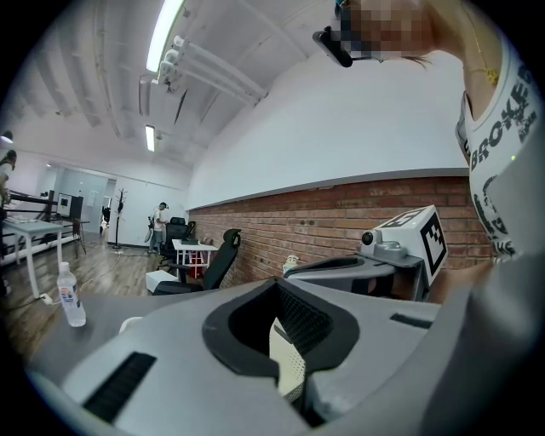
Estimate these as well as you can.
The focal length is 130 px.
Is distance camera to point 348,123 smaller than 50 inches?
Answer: yes
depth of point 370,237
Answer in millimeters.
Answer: 142 millimeters
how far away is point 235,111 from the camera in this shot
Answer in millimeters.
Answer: 1914 millimeters
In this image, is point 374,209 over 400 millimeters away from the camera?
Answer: yes
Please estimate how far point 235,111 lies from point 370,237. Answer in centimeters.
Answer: 274.9 centimeters
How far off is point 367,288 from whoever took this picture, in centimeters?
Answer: 9.5 centimeters
